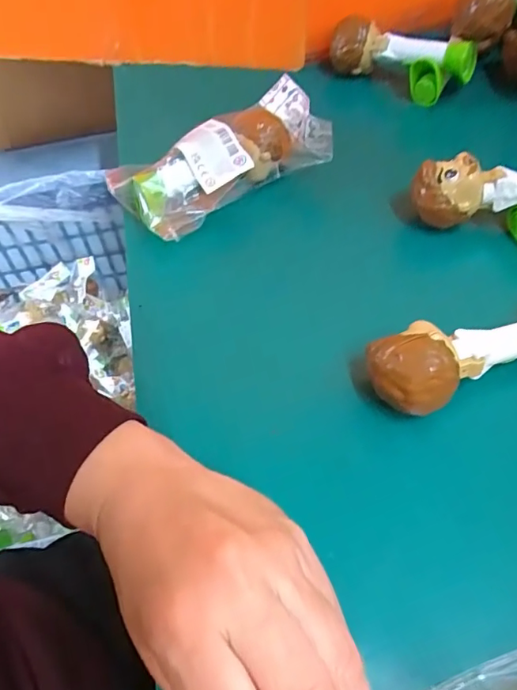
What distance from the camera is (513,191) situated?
0.328 metres

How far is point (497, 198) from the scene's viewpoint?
0.334 m

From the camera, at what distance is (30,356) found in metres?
0.255

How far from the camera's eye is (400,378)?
254mm

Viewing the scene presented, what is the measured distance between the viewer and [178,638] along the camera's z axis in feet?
0.503

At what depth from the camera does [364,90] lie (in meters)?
0.471

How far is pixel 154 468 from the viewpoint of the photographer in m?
0.222

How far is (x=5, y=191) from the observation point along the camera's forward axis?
86.7 cm

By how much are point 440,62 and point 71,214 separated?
684 mm

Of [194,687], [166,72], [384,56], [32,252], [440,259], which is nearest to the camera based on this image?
[194,687]

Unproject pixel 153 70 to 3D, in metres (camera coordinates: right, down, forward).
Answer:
(-0.100, -0.261, 0.488)

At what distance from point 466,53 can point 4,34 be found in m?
0.673

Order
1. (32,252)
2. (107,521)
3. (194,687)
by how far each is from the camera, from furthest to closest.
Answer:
1. (32,252)
2. (107,521)
3. (194,687)

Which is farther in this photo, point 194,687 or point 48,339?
point 48,339

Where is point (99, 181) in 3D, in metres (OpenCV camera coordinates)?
(-0.273, -0.279, 0.878)

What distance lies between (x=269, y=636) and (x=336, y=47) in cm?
45.8

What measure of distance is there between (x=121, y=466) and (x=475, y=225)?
0.288m

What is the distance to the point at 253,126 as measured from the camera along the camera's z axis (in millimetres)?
365

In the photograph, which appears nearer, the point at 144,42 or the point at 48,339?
the point at 48,339

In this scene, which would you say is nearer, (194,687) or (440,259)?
(194,687)

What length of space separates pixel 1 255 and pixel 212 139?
755mm

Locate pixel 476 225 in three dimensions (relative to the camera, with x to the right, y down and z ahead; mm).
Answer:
(154, -84, 362)

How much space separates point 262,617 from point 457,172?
0.936 feet
